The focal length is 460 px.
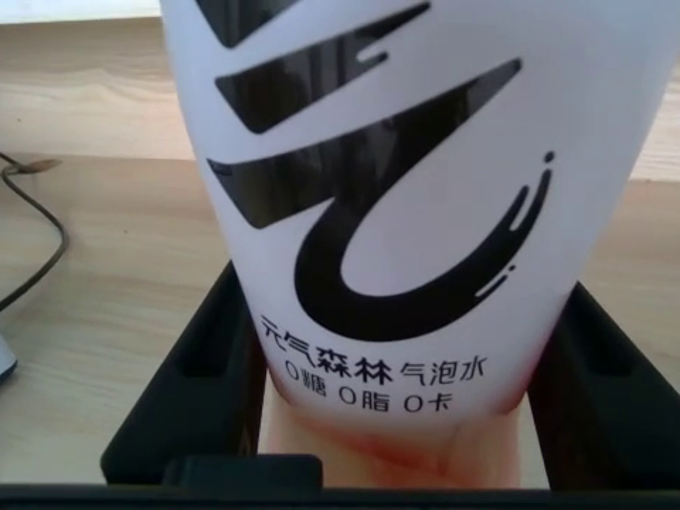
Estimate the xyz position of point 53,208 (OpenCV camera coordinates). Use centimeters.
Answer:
(-28.9, -4.6, 47.5)

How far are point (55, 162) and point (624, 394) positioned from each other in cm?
66.7

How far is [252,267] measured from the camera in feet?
0.24

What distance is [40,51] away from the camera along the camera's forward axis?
52.9cm

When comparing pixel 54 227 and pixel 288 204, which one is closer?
pixel 288 204

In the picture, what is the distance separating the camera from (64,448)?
0.22 m

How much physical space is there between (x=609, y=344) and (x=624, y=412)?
0.053 feet

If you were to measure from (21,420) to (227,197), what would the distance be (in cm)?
24.6

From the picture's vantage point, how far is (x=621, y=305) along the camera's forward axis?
28.6cm

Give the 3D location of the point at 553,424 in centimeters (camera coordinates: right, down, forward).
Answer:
(4.1, 3.3, 8.8)

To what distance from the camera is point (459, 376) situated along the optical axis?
0.244ft

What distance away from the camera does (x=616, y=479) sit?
0.07 meters

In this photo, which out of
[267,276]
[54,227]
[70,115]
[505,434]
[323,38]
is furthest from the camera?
[70,115]

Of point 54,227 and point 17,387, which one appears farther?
point 54,227

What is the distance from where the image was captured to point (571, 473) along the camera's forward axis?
0.08m

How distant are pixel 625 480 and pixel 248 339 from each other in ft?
0.21

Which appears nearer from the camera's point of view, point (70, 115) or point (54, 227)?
point (54, 227)

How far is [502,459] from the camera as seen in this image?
95 mm

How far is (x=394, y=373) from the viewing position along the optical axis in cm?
7.3

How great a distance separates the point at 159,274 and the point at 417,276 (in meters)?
0.33

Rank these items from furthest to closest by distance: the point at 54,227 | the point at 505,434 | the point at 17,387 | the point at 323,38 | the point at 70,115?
the point at 70,115
the point at 54,227
the point at 17,387
the point at 505,434
the point at 323,38

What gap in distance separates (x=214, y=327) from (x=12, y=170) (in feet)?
2.01

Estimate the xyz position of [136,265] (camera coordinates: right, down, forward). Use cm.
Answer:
(-15.9, 0.9, 36.9)
